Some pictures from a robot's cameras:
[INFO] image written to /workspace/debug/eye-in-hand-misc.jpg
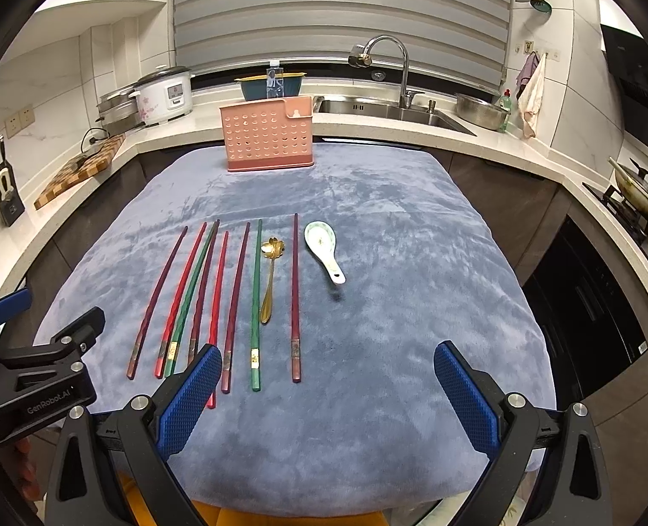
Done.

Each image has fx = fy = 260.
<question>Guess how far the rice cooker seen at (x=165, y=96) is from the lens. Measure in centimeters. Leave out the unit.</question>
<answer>72.2</answer>
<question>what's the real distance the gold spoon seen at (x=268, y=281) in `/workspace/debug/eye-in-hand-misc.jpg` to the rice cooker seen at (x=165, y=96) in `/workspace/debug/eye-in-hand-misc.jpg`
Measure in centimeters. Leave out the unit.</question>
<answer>96.2</answer>
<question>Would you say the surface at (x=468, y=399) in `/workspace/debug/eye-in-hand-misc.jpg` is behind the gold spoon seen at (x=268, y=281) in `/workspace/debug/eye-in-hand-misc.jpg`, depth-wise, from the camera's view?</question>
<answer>no</answer>
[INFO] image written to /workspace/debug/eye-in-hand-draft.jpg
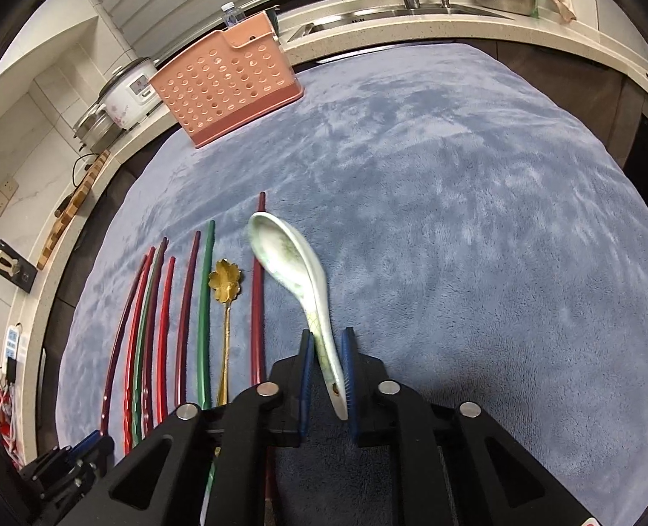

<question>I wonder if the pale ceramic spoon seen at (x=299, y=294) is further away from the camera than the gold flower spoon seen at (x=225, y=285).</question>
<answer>no</answer>
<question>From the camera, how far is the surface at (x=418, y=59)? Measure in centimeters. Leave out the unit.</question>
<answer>27.4</answer>
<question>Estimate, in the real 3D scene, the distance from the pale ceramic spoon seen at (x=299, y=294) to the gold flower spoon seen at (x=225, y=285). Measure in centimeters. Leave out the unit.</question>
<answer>5.4</answer>
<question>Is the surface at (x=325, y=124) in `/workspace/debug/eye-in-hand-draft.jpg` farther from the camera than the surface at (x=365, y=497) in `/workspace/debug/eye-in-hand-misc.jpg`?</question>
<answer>yes</answer>
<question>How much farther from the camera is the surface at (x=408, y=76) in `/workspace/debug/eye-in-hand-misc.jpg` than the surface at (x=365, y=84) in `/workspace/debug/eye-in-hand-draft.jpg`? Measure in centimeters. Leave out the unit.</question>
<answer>75.4</answer>
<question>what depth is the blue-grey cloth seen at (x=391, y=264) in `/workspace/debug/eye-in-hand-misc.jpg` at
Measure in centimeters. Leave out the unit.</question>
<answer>30.7</answer>
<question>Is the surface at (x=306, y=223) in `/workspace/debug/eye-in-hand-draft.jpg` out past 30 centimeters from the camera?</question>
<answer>no</answer>
